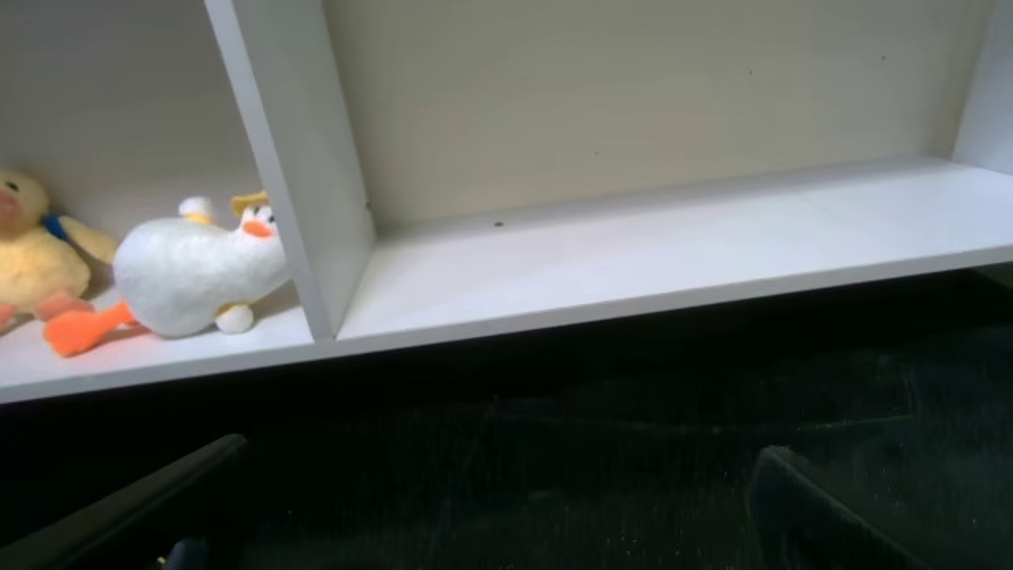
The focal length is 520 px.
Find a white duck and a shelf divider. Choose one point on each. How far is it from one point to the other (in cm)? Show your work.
White duck: pixel (198, 274), depth ≈ 31.4 cm
Shelf divider: pixel (293, 159), depth ≈ 29.1 cm
Offset across the image ≈ 9.3 cm
Depth offset = 31.4 − 29.1 = 2.3 cm
Straight-line distance = √(offset across the image² + depth offset²) = √(9.3² + 2.3²) = 9.6 cm
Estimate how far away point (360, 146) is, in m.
0.44
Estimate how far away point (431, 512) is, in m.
0.30
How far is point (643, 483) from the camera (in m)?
0.30
